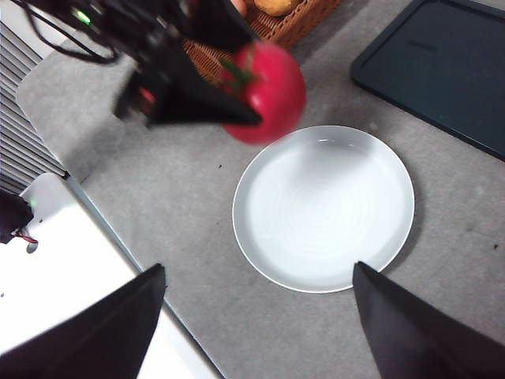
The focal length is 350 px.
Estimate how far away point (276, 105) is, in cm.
24.7
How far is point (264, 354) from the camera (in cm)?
33.8
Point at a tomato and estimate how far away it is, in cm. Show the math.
Pixel: (272, 90)
Endpoints: (261, 41), (266, 143)
Size in the image = √((266 − 261)² + (143 − 41)²) = 102 px
Real size ≈ 7.3 cm
Depth = focal length × real size / size in the image = 350 × 7.3 / 102 = 25.0 cm
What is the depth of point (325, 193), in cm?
38.4
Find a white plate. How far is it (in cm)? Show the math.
Pixel: (323, 201)
Endpoints: (243, 253), (402, 164)
Size in the image = √((402 − 243)² + (253 − 164)²) = 182 px
Real size ≈ 18.6 cm
Depth = focal length × real size / size in the image = 350 × 18.6 / 182 = 35.8 cm
